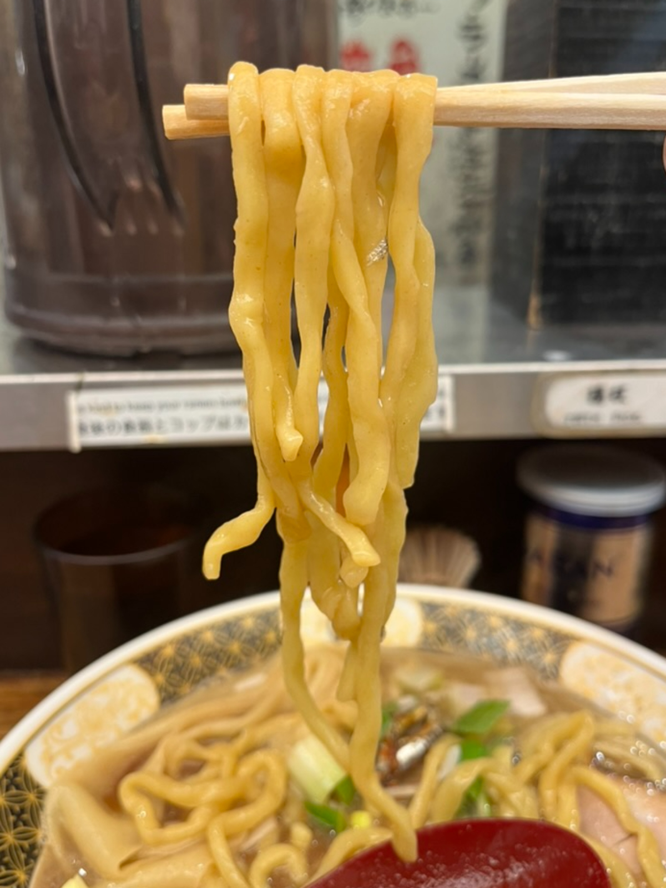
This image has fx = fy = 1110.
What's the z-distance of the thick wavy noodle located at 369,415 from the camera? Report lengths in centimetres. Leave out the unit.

26.9

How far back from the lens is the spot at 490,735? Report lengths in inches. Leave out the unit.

14.1

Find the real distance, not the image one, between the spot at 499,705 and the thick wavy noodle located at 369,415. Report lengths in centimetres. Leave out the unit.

13.9

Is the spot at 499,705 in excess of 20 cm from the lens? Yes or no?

Yes

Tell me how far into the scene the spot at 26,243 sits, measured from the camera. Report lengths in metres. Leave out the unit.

0.337

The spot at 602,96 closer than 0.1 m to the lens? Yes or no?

No

